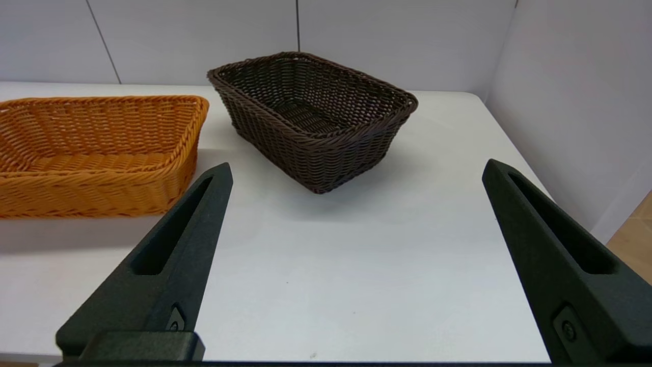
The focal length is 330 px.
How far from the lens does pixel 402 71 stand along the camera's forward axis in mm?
655

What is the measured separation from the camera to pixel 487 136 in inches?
20.83

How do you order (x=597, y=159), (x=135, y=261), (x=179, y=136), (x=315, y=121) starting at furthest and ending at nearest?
(x=315, y=121) → (x=179, y=136) → (x=597, y=159) → (x=135, y=261)

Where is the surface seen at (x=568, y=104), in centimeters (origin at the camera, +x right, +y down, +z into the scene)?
(31.8, -10.5, 43.1)

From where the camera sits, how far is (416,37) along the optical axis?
0.612m

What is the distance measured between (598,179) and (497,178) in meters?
0.362

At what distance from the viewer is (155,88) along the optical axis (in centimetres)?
68.7

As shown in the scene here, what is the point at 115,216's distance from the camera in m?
0.395

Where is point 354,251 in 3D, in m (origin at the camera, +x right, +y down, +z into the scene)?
(0.029, 0.072, 0.353)

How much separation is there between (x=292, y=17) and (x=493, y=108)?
16.67 inches

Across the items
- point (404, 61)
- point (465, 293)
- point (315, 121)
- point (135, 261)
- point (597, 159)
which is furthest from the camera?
point (404, 61)

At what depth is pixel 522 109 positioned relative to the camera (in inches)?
21.25

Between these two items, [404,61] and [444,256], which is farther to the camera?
[404,61]

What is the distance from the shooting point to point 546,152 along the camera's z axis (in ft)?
1.542

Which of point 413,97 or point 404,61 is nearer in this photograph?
point 413,97

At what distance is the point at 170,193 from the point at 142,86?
450 millimetres

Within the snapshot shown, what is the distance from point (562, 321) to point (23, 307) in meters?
0.417

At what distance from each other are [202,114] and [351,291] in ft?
0.938

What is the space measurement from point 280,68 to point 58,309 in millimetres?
447

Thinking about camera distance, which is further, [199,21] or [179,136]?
[199,21]

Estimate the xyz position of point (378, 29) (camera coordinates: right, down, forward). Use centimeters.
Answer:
(9.6, -28.6, 60.7)

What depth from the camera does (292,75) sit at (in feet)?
1.915

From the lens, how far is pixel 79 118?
47.0 cm
